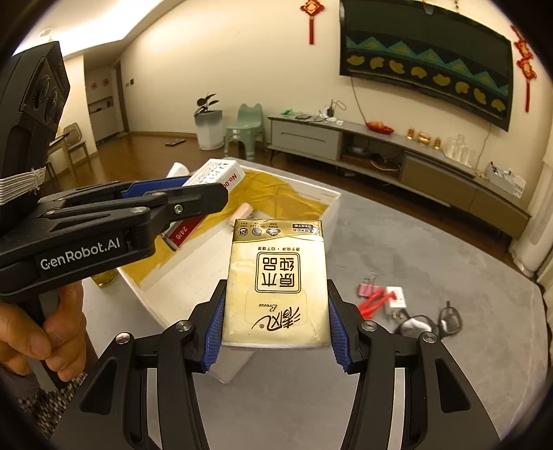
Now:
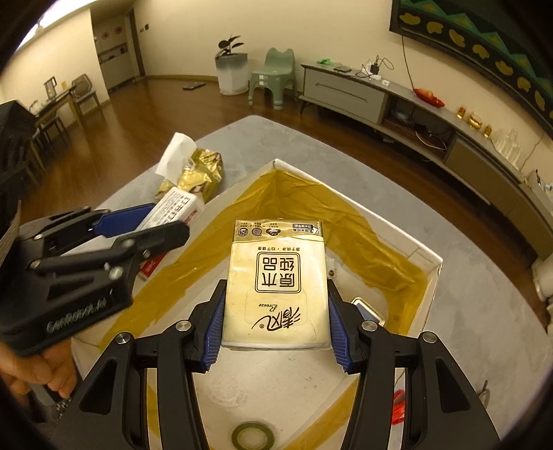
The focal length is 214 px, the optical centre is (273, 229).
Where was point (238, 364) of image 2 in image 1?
hidden
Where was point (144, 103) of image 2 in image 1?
[130, 157]
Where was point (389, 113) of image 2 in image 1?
[346, 149]
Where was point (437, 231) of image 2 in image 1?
[369, 209]
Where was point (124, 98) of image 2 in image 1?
[110, 152]
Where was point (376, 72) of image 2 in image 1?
[331, 114]
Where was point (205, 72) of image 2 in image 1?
[184, 130]
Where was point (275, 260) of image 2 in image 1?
moved
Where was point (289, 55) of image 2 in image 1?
[258, 110]
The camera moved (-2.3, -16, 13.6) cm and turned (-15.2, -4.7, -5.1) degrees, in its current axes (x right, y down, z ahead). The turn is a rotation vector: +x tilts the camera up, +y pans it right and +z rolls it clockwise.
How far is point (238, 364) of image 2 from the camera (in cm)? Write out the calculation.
In image 1: hidden, so can't triangulate
Depth ≈ 21.6 cm
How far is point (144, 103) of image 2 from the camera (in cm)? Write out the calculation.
In image 1: (130, 157)
Lens distortion: too large to triangulate
Depth ≈ 209.5 cm
